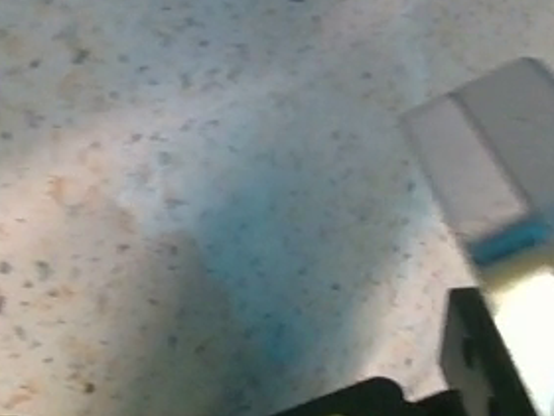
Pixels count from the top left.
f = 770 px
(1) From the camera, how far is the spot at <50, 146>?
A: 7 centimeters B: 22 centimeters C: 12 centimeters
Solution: C
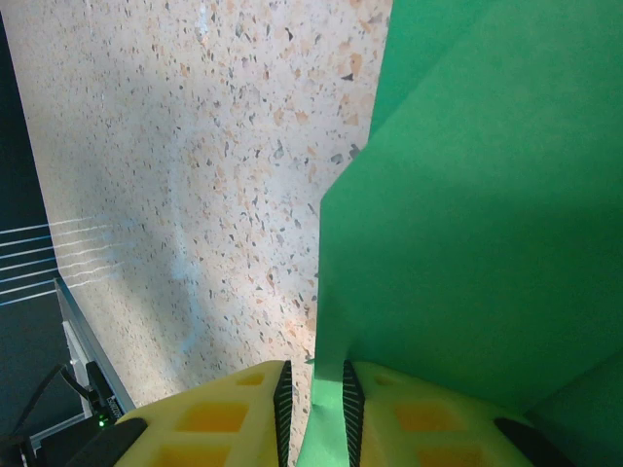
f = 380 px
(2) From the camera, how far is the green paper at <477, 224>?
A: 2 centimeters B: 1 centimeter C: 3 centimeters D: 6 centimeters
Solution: D
